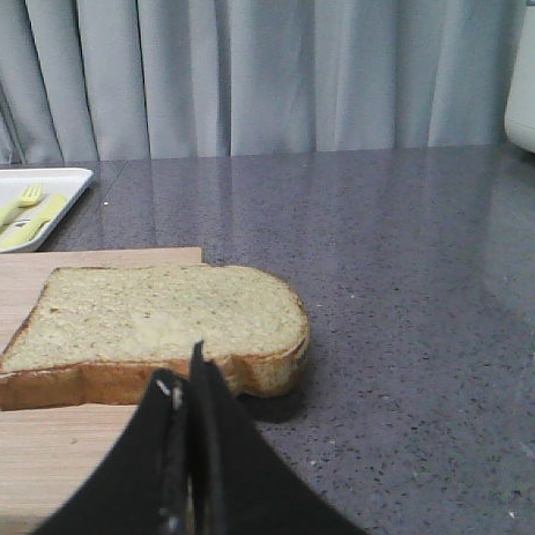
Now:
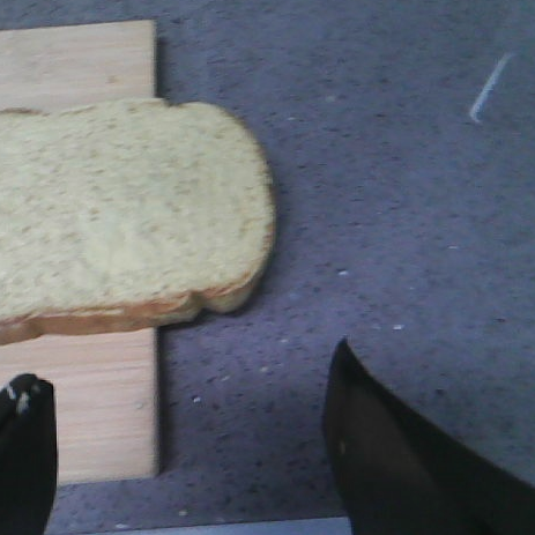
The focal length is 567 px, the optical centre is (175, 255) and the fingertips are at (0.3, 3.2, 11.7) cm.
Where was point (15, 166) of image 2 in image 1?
[84, 292]
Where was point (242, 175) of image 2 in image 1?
[277, 300]
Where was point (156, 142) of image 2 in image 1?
[203, 282]
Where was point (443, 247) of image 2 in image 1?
[483, 384]
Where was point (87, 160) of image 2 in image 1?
[144, 289]
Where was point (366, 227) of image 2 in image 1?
[402, 368]
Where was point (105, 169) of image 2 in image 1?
[159, 294]
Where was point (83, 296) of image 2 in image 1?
[131, 355]
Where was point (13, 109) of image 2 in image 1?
[88, 267]
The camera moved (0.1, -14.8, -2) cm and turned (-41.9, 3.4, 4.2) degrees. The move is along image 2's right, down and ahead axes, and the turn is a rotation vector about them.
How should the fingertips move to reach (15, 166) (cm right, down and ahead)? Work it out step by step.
In image 1: (84, 292)
Lens distortion: small
Corrected for the turn = (84, 292) rotated by (41.9, -3.4, -4.2) degrees = (3, -182)
Disparity in y = -182 - 166 = -348 px
Pixels from centre = -182 - 255 = -437 px
Depth = (focal length · move down - pixels from centre · move ahead) / disparity = (567 · (-14.8) - (-437) · (-2)) / (-348) = (-8391.6 - 874) / (-348) = -9265.6 / (-348) = 26.6 cm
Right of the camera = (x - centre x) · depth / focal length = (15 - 175) · 26.6 / 567 = -7.5 cm
Down from the camera = (y - centre y) · depth / focal length = (166 - 255) · 26.6 / 567 = -4.2 cm
From the fingertips = (right, down, depth) - fingertips = (-7.5, -4.2, 26.6) - (0.3, 3.2, 11.7) = (-7.8, -7.4, 14.9) cm
Between the fingers? no
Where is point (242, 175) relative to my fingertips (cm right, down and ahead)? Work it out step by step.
In image 1: (277, 300)
Lens distortion: small
Corrected for the turn = (277, 300) rotated by (41.9, -3.4, -4.2) degrees = (248, -185)
Disparity in y = -185 - 175 = -360 px
Pixels from centre = -185 - 255 = -440 px
Depth = (focal length · move down - pixels from centre · move ahead) / disparity = (567 · (-14.8) - (-440) · (-2)) / (-360) = (-8391.6 - 880) / (-360) = -9271.6 / (-360) = 25.8 cm
Right of the camera = (x - centre x) · depth / focal length = (242 - 175) · 25.8 / 567 = 3.0 cm
Down from the camera = (y - centre y) · depth / focal length = (175 - 255) · 25.8 / 567 = -3.6 cm
From the fingertips = (right, down, depth) - fingertips = (3.0, -3.6, 25.8) - (0.3, 3.2, 11.7) = (2.7, -6.8, 14.1) cm
Between the fingers? no
